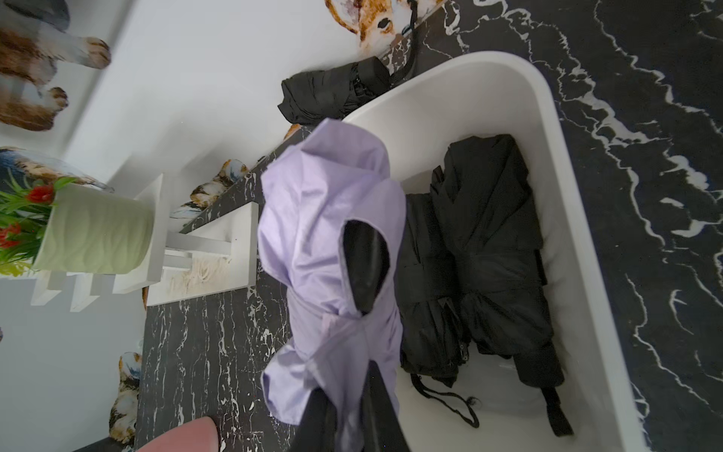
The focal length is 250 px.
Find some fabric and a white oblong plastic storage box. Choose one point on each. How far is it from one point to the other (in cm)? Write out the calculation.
Fabric: pixel (327, 184), depth ~ 8.3 cm
White oblong plastic storage box: pixel (485, 95), depth ~ 17.4 cm
Offset across the image ~ 12.4 cm
Depth offset = 17.4 - 8.3 = 9.1 cm
Distance = sqrt(offset across the image**2 + depth offset**2) = sqrt(12.4**2 + 9.1**2) = 15.4 cm
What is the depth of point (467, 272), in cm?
21.1
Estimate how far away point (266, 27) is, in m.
0.356
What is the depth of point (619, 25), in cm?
22.8
